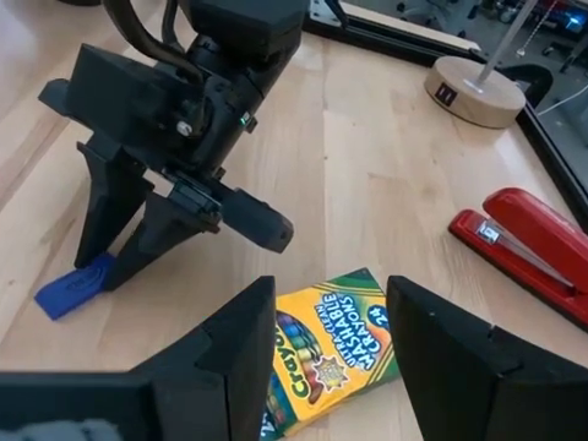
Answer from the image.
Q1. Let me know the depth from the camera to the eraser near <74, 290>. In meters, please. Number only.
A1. 0.242

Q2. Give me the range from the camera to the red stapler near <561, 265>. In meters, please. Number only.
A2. 0.326

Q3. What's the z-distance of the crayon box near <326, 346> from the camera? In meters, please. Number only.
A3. 0.237

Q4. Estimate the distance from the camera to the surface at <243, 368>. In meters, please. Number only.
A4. 0.066

